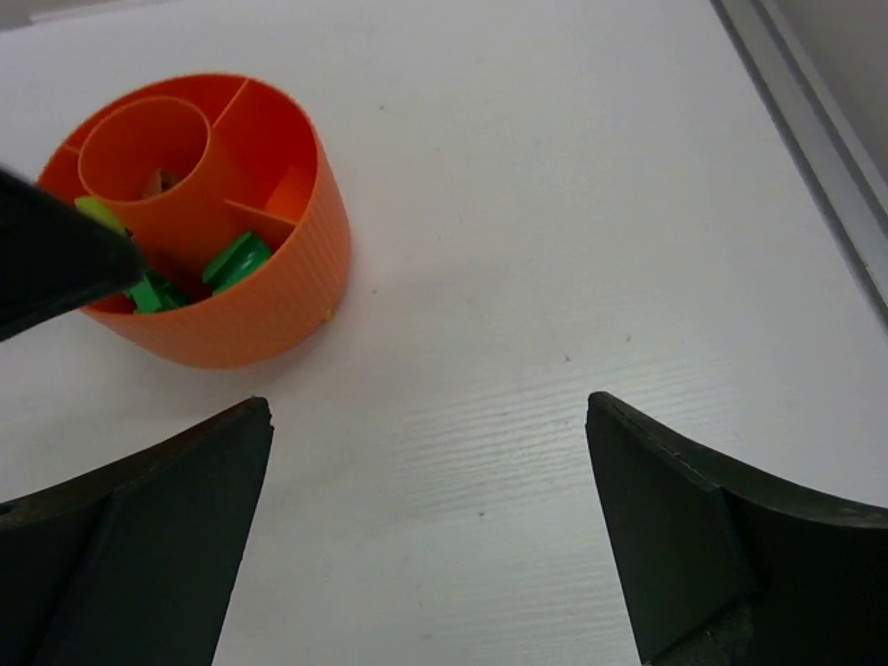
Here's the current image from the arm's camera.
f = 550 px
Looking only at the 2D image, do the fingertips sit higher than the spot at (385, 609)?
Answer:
yes
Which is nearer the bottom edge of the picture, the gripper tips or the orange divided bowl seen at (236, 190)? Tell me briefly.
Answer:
The gripper tips are nearer the bottom of the picture than the orange divided bowl seen at (236, 190).
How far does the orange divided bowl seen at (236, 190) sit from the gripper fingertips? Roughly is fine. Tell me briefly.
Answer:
roughly 18 centimetres
